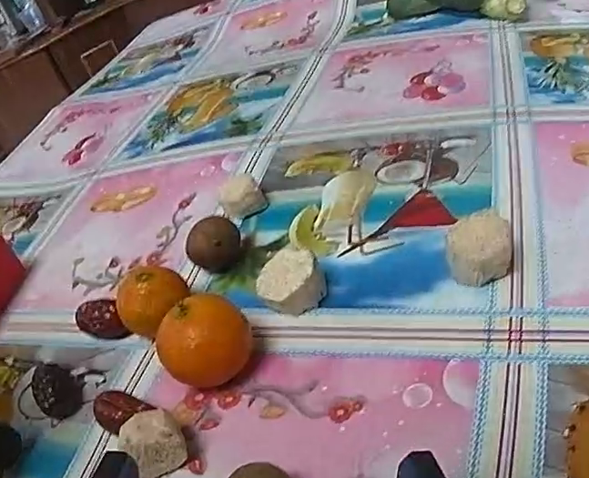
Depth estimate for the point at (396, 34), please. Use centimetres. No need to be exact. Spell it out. forty-three centimetres
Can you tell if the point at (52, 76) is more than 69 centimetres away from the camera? yes
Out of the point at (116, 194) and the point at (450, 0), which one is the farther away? the point at (450, 0)
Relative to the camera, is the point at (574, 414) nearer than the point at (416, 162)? yes
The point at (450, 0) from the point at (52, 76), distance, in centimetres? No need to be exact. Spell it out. one hundred thirty-four centimetres
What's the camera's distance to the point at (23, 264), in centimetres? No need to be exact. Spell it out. thirty-three centimetres
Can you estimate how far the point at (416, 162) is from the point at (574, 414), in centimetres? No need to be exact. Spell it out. sixteen centimetres
